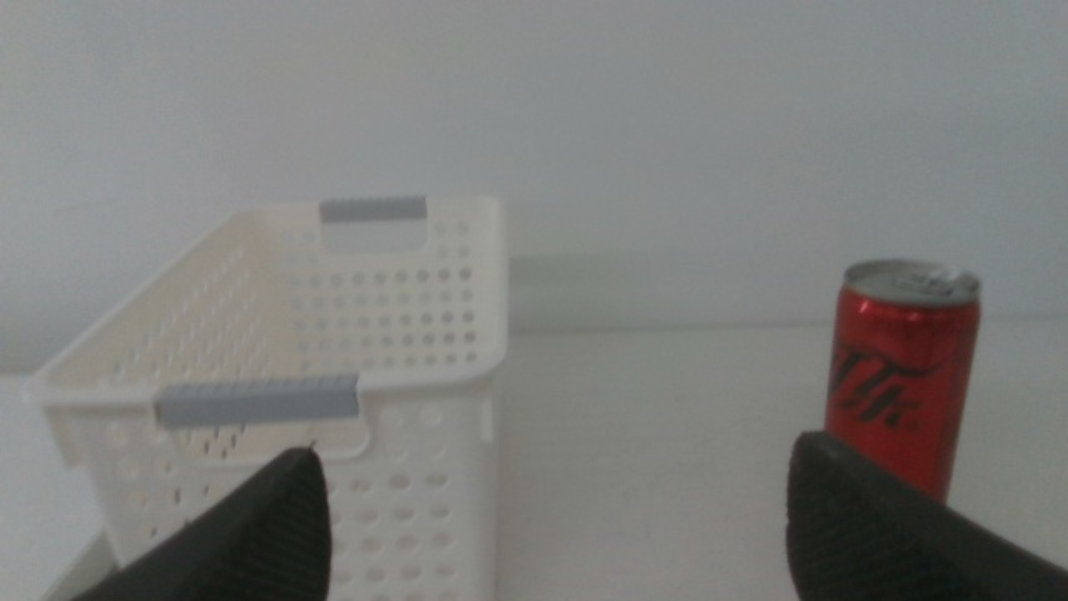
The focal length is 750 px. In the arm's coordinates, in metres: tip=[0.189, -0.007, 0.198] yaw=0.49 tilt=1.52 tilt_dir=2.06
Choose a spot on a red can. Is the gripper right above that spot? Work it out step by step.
Red can: pixel (906, 324)
Where the gripper would land: below the picture
Offset right in the picture: about 0.139 m
Offset up in the picture: about 0.166 m
Picture right, in the arm's axes = (cos(yaw), sin(yaw)) = (cos(0.49), sin(0.49)) = (0.882, 0.471)
Picture up, in the arm's axes = (-sin(yaw), cos(yaw)) = (-0.471, 0.882)
Move = offset right * picture right + offset up * picture up = 0.139 * (0.882, 0.471) + 0.166 * (-0.471, 0.882) = (0.044, 0.212) m
Target = tip + move = (0.189, -0.007) + (0.044, 0.212) = (0.233, 0.205) m
Length of the move = sqrt(0.044^2 + 0.212^2) = 0.217 m
Lined up (within 0.02 m)? 0.217 >= 0.02, so no
